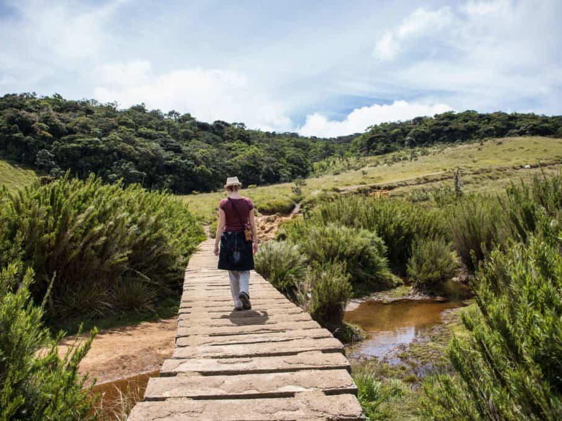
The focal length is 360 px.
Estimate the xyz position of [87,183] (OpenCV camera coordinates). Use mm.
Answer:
(-4091, -573, 7541)

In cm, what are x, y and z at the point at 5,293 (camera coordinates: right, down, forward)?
(-198, 60, 255)

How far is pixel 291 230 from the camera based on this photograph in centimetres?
1211

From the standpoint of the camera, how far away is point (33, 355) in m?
2.42

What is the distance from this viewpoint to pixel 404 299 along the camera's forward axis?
8.47m

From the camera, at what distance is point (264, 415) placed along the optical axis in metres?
2.18

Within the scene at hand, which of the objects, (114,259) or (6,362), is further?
(114,259)

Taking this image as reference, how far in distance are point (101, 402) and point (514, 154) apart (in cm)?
6414

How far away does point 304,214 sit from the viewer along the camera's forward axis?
1585 cm

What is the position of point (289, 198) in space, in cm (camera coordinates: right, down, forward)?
(68, -107, 3159)

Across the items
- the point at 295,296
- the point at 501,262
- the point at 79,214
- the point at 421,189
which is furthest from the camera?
the point at 421,189

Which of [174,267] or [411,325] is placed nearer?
[411,325]

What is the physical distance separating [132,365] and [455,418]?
4.03 m

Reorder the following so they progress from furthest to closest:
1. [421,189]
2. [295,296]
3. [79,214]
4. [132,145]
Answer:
[132,145], [421,189], [295,296], [79,214]

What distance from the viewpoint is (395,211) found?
1186 centimetres

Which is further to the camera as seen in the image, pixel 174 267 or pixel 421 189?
pixel 421 189

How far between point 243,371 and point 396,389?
6.64 ft

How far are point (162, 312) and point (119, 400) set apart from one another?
3642 mm

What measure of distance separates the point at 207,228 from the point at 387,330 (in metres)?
17.6

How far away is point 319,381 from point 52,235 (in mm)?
4774

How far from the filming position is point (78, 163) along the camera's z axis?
176 feet

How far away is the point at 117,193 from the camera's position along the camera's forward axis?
8311 mm

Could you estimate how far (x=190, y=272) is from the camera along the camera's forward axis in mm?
7475
